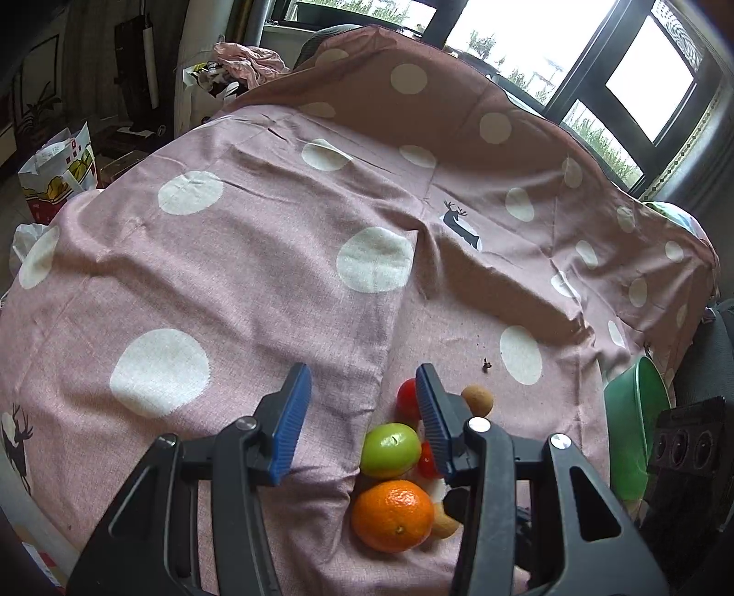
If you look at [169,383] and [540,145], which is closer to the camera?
[169,383]

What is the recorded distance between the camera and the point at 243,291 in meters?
0.191

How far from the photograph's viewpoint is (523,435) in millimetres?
204

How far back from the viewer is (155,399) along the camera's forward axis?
0.117 metres

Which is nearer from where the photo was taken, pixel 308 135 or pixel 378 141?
pixel 308 135

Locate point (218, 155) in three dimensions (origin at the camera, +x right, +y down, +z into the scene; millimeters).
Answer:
(-170, -164, 256)

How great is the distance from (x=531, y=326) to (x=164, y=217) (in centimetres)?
39.2

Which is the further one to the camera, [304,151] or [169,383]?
[304,151]

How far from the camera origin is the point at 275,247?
0.217 meters

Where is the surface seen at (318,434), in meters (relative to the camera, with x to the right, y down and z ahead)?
(-0.027, 0.072, 0.137)

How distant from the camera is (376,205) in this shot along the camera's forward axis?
28.9 centimetres

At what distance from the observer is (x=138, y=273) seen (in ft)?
0.517

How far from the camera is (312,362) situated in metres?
0.165

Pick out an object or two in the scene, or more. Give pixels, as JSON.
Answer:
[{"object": "green bowl", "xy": [636, 413]}]

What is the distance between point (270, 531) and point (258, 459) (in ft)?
0.300

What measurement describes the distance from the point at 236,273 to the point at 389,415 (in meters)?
0.152

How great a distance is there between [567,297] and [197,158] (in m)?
0.499

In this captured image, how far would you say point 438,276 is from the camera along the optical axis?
0.256 meters
